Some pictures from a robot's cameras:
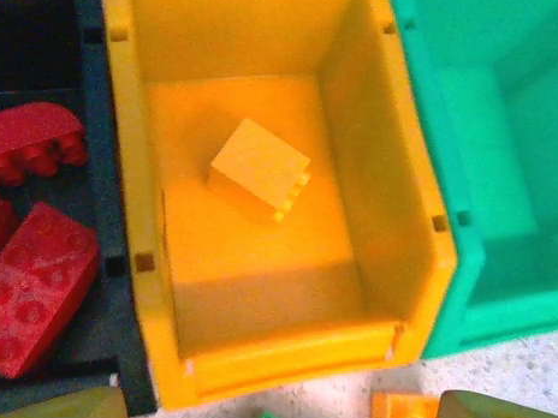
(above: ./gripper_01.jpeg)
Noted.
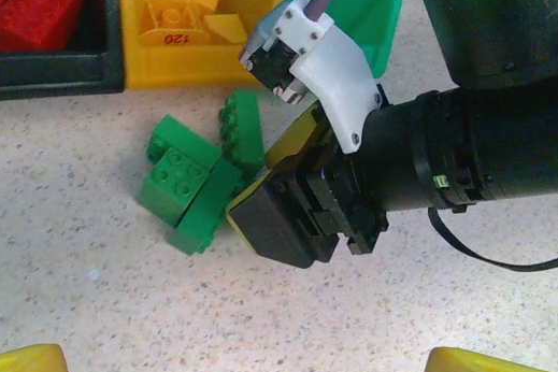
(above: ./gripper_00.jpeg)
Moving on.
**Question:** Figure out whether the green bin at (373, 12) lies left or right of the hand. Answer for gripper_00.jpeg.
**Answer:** I'd say right.

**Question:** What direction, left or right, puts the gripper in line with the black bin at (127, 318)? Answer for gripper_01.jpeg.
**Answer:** Easy: left.

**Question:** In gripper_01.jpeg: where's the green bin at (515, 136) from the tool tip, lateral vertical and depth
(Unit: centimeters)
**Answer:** Head 14.5 cm right, 0.1 cm up and 22.4 cm forward.

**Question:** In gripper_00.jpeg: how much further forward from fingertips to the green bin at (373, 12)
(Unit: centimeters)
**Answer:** Looks like 35.6 cm.

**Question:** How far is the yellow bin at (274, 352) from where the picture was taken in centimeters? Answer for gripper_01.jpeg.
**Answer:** That's 19.6 cm.

